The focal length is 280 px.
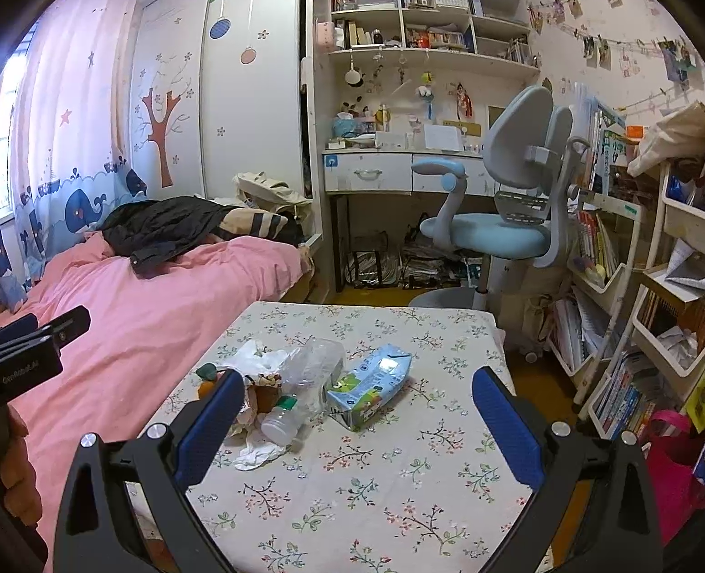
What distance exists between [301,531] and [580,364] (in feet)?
3.091

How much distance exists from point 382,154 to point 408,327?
0.941 m

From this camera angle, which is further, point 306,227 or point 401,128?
point 401,128

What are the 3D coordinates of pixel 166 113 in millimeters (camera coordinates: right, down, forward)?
(-1065, -996, 1103)

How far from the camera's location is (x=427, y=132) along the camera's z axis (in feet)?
4.794

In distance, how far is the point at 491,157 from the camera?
56.7cm

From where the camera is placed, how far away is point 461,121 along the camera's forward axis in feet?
4.711

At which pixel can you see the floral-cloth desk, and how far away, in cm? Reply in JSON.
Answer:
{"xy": [402, 489], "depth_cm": 22.3}

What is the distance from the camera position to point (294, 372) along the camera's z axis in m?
0.328

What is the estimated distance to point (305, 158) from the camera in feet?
3.946

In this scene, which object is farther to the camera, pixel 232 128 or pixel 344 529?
pixel 232 128

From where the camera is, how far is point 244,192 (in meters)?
1.141

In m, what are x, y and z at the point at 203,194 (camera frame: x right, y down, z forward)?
(-0.796, -0.494, 1.286)

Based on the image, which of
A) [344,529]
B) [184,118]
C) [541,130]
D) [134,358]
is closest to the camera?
[344,529]

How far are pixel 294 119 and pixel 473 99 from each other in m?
1.125

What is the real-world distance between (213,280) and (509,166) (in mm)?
776

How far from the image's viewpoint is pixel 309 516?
0.649 feet

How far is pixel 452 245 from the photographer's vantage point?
2.439 feet
